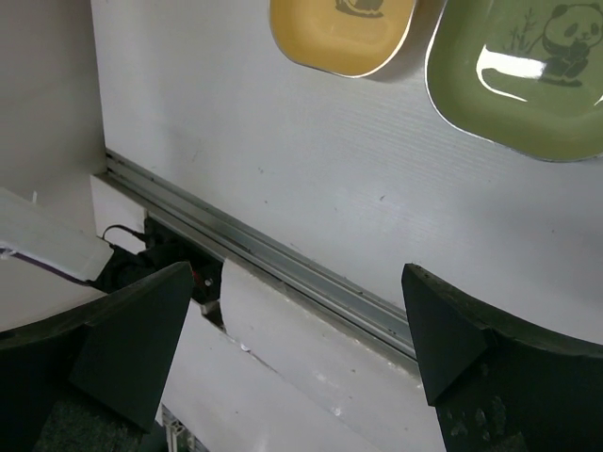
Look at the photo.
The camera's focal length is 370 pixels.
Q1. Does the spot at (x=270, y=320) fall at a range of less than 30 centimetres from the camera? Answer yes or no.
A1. No

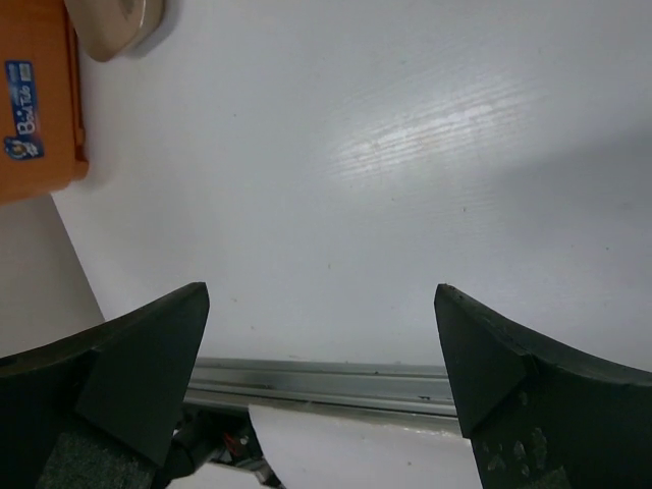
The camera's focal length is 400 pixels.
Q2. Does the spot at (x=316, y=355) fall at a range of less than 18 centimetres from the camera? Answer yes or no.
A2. No

